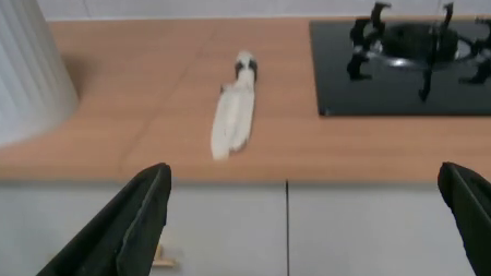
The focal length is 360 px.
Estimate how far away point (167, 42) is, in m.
0.651
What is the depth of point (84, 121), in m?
0.410
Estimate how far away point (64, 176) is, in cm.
34.2
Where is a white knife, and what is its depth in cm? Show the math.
Position in the image: (235, 106)
Opposite edges: (218, 103), (254, 108)
Size in the image = sqrt((254 - 218)**2 + (108 - 103)**2) = 36 px
Actual size ~ 4.4 cm
Distance = focal length * actual size / size in the image = 360 * 4.4 / 36 = 44.0 cm
